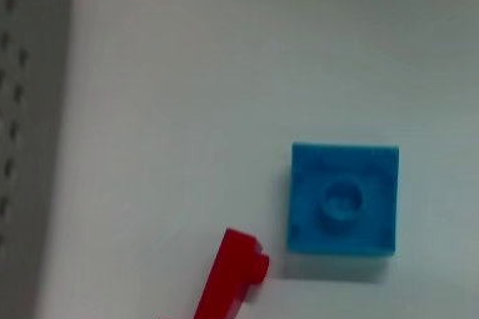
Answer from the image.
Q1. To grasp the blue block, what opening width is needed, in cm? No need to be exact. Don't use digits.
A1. three centimetres

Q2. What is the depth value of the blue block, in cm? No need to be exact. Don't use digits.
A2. twenty-two centimetres

